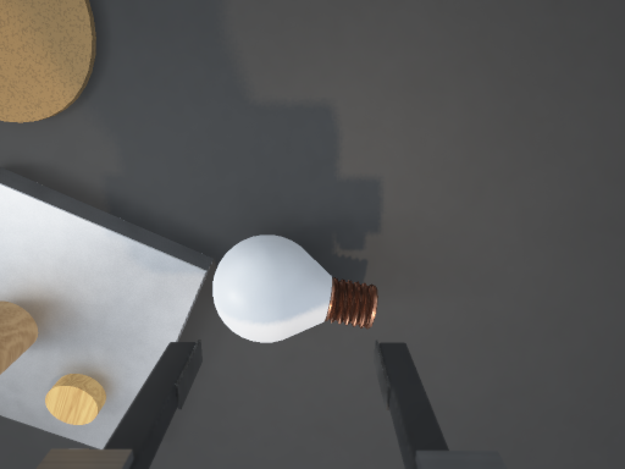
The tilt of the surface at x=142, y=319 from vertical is 90°.
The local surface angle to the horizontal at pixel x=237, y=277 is 45°.
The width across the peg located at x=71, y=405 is 34 mm.
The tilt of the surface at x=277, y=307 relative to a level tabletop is 20°.
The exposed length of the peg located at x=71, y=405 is 11 mm.
